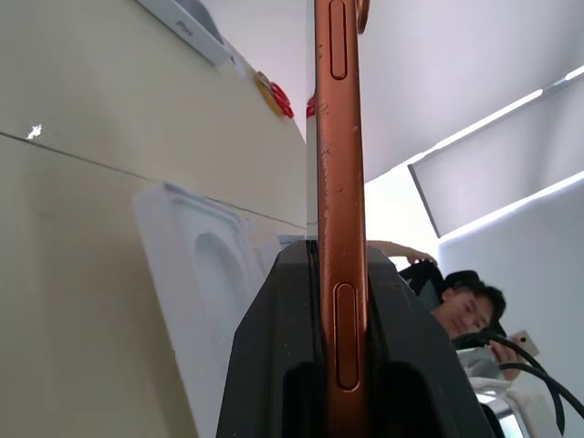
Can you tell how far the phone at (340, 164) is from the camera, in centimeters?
6.8 centimeters
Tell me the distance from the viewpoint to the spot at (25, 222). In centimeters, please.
16.1 centimeters
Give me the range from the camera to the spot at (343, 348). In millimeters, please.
61 millimeters
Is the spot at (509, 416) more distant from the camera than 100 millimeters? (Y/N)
Y
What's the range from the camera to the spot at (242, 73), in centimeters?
65.2 centimeters
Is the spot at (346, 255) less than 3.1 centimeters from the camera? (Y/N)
N
